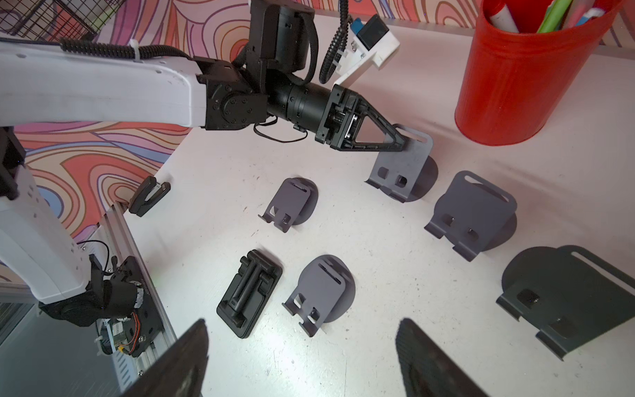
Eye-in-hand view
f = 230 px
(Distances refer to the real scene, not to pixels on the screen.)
Going straight from the spot at pixel (197, 357) to the spot at pixel (86, 69) covers 25.2 cm.
The depth of the spot at pixel (331, 212) minus the depth of the spot at pixel (86, 69) comes out to 19.5 cm.
The z-distance from the camera to the spot at pixel (64, 139) is 49.9 cm.
The z-distance from the camera to the spot at pixel (568, 271) is 21.8 cm.
The spot at pixel (232, 251) has a depth from the camera of 42.8 cm.
The spot at pixel (58, 205) sits deeper in the scene than the spot at pixel (197, 357), by 46.4 cm.
